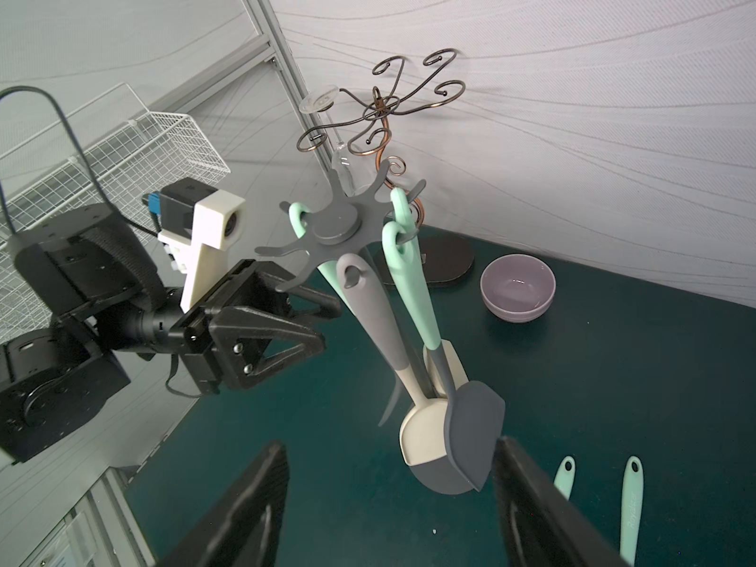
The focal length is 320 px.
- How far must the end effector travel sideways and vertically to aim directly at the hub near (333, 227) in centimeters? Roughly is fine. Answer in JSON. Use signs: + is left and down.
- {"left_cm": 4, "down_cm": -2}
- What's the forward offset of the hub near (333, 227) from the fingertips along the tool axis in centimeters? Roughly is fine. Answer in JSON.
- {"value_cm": 14}
